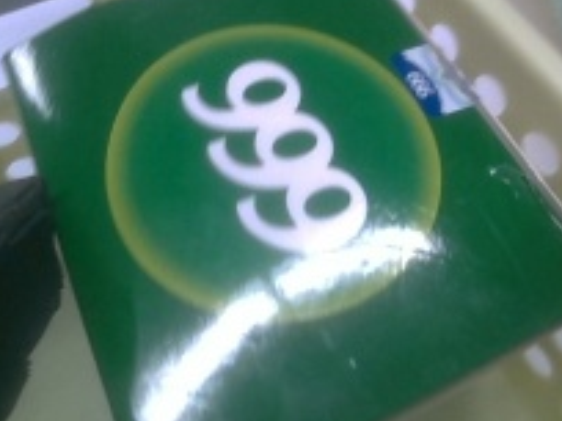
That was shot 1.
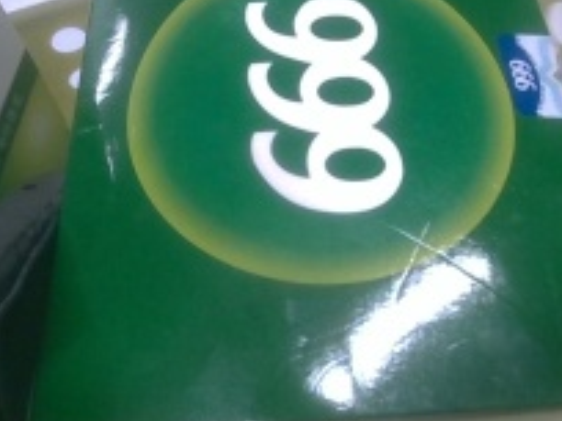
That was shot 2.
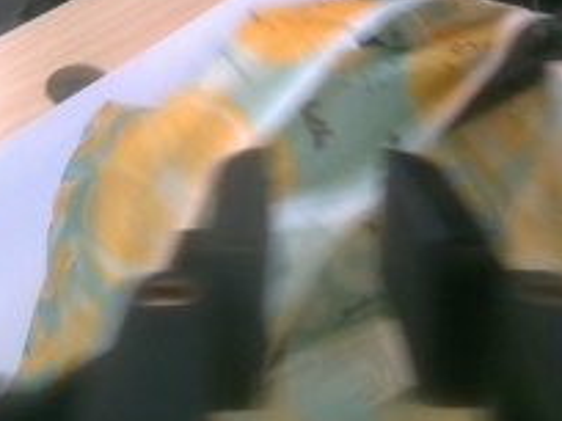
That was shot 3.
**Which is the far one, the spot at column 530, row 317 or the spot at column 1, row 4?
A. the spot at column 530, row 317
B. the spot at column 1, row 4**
B

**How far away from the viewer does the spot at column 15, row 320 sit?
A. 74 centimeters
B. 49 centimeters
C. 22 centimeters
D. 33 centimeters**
D

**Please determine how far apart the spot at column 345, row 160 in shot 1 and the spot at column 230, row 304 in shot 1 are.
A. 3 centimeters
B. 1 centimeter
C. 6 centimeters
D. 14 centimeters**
A

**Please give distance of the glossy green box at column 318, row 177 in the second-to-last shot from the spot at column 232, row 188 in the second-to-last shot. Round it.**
1 centimeter

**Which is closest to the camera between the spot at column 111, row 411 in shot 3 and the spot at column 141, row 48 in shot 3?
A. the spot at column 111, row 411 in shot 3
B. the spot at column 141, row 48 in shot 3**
A

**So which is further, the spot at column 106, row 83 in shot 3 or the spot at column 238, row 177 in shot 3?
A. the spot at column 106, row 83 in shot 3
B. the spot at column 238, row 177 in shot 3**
A

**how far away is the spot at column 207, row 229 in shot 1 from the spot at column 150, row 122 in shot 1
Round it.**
2 centimeters

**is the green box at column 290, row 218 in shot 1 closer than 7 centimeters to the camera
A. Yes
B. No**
B

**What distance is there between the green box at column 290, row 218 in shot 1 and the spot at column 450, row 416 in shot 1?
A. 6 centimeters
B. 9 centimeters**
B

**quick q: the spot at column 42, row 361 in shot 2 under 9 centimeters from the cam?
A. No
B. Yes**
B

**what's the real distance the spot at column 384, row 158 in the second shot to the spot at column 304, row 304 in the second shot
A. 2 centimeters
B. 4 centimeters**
A

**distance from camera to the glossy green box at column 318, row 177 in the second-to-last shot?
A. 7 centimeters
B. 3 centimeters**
A

